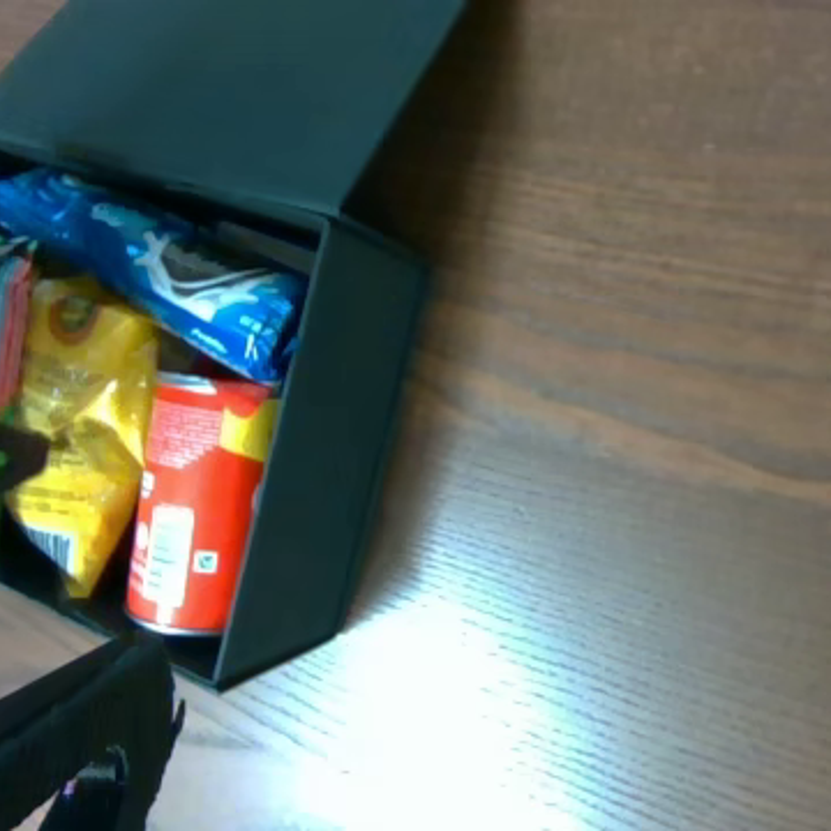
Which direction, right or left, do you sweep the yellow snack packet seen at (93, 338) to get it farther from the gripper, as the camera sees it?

left

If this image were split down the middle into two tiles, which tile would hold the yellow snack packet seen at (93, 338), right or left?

left

